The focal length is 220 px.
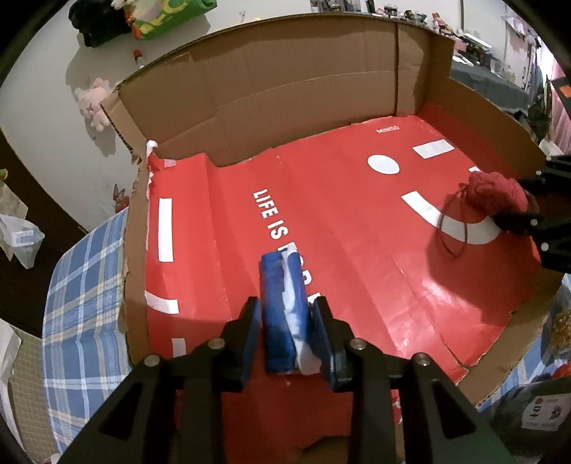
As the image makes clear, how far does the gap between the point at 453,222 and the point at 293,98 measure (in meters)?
0.183

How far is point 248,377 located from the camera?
72 millimetres

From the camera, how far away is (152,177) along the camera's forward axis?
0.149 meters

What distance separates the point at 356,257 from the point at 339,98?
172 mm

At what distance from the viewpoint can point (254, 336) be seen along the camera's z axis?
0.093m

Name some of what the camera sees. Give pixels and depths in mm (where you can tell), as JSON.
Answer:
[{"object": "blue checked cloth", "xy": [81, 285]}, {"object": "cardboard box", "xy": [357, 228], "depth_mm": 153}]

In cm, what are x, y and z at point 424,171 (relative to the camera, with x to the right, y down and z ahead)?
(13.6, -7.5, 17.5)

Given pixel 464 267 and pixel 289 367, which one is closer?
pixel 289 367

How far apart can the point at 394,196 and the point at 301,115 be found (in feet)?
0.406

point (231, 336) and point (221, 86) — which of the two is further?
point (221, 86)

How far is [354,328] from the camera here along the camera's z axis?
0.120 metres

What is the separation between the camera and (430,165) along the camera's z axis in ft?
0.584

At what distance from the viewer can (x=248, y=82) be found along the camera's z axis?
15.0cm

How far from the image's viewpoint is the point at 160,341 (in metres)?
0.090

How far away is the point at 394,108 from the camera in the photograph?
0.701 feet

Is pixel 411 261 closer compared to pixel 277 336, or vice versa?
pixel 277 336

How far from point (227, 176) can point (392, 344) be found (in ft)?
0.657

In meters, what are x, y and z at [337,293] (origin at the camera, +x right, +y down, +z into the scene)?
(0.032, 0.029, 0.133)
